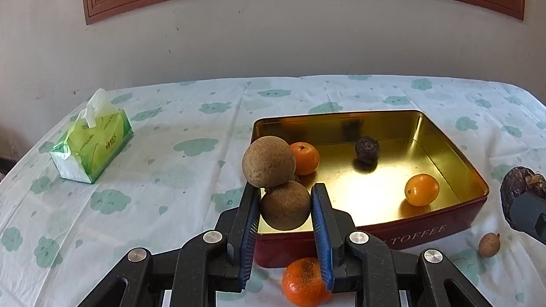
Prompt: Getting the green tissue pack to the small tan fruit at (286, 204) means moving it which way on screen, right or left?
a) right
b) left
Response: a) right

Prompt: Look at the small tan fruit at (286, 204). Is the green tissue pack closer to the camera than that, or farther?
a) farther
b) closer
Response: a) farther

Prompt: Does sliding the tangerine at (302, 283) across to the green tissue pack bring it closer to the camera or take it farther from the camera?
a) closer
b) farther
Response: b) farther

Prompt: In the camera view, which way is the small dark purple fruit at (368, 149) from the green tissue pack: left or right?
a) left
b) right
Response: b) right

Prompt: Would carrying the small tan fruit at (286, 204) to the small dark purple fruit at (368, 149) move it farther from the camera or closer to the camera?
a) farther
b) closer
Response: a) farther

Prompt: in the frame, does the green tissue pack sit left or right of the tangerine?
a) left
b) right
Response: a) left

